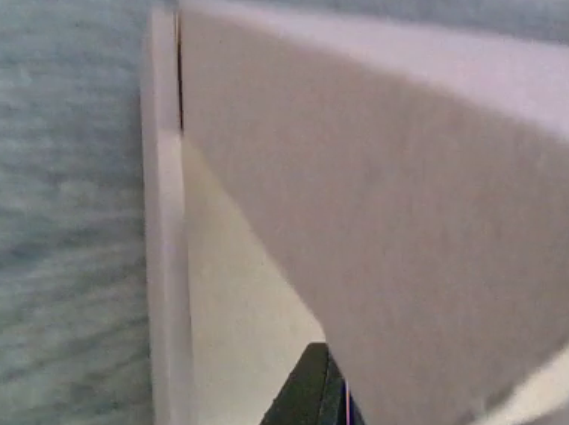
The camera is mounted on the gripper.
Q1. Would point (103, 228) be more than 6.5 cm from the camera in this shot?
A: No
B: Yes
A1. B

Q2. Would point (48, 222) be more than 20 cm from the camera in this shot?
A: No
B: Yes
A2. A

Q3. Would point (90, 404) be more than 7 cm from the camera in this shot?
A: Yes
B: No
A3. A

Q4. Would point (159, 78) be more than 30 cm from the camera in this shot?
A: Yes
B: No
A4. B

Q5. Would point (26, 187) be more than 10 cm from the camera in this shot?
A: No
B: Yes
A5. B

